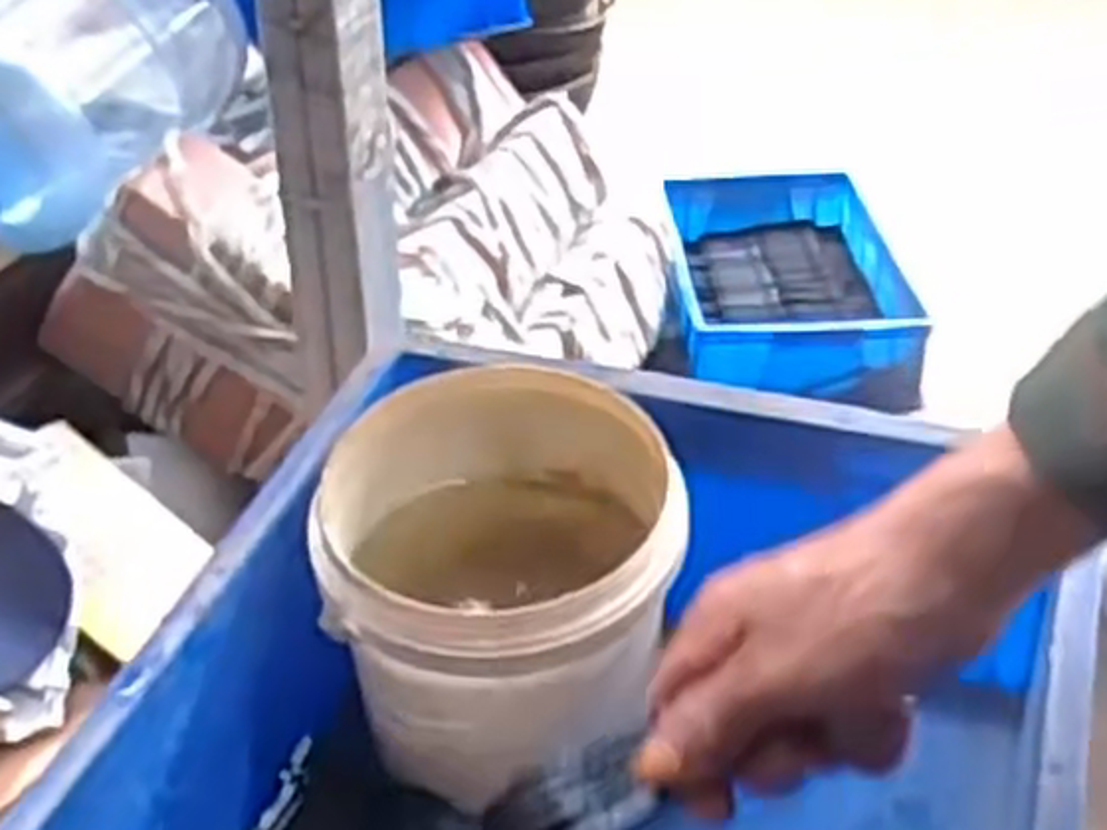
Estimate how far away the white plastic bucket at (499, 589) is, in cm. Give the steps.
Opposite edges: (473, 366), (473, 817)
Physical size ≈ 20.0 cm
Apparent size = 817 − 366 = 451 px
Focal length ≈ 1410 px
Depth = focal length × physical size / apparent size = 1410 × 20.0 / 451 = 62.5 cm
